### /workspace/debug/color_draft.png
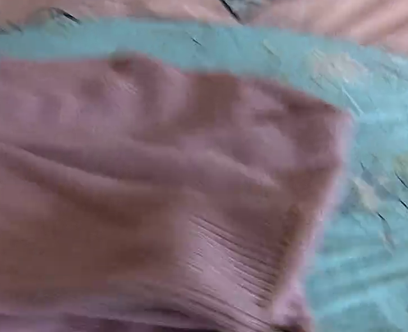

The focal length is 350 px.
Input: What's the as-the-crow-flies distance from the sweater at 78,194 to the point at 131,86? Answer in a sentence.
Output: That's roughly 0.128 m.
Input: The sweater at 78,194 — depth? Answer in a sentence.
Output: Its depth is about 0.222 m.
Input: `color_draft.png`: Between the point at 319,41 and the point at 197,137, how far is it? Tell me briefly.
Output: Approximately 0.232 m.
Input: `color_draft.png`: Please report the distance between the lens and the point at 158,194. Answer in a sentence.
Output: The point at 158,194 sits about 0.211 m away.
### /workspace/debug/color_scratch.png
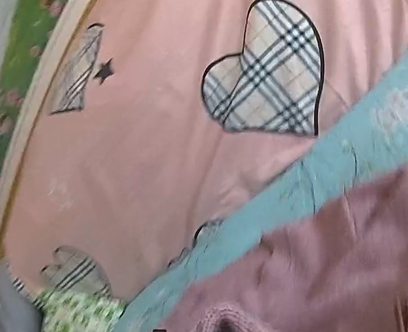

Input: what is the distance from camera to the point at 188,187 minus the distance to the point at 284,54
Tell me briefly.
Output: Around 0.104 m deeper.
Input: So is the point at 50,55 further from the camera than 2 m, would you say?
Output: No
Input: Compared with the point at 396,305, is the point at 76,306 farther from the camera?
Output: Yes
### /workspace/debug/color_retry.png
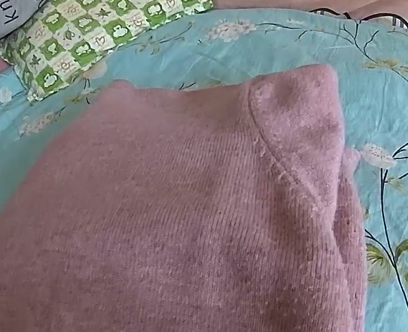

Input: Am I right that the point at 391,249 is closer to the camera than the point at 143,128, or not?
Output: Yes
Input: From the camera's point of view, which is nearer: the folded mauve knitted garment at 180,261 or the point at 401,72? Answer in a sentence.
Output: The folded mauve knitted garment at 180,261 is closest.
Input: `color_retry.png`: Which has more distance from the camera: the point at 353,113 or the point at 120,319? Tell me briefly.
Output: The point at 353,113, I'd say.
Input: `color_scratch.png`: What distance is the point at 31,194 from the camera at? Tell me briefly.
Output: Somewhere near 0.650 m.
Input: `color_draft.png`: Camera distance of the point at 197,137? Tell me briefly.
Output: 0.258 m or so.
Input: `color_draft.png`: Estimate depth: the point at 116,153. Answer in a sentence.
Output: That's 0.248 m.
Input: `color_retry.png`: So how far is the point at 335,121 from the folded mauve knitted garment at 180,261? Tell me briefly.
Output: Close to 0.132 m.
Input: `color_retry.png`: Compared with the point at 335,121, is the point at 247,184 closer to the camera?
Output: Yes
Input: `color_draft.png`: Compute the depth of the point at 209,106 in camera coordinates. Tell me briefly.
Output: About 0.285 m.
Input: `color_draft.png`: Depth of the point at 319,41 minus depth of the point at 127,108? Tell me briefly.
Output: Approximately 0.085 m.
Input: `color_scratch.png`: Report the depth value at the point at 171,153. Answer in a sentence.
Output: It's 0.520 m away.
